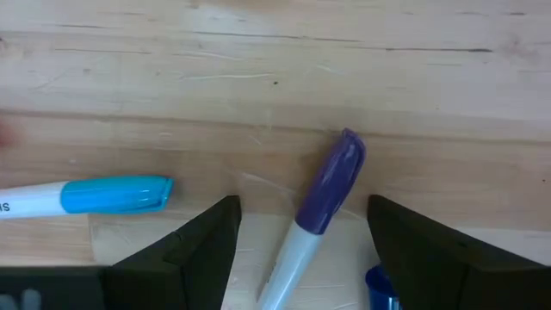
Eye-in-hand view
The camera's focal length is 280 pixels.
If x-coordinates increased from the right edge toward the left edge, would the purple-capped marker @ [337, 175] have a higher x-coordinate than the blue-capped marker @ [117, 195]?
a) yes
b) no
b) no
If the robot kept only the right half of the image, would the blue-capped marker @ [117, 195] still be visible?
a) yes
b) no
b) no
